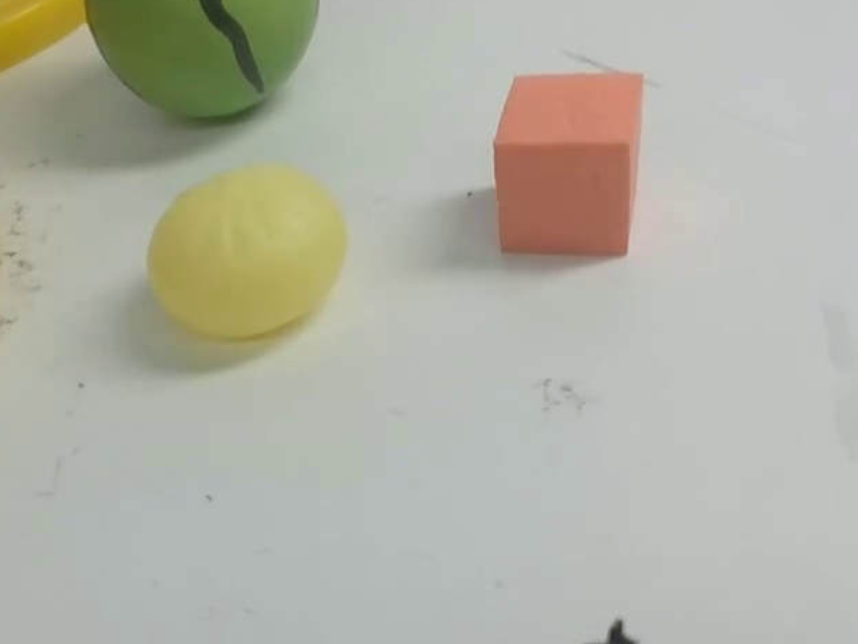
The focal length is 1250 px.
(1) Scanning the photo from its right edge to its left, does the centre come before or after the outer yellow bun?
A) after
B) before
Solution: B
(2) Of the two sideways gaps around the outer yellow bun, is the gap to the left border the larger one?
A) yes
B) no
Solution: B
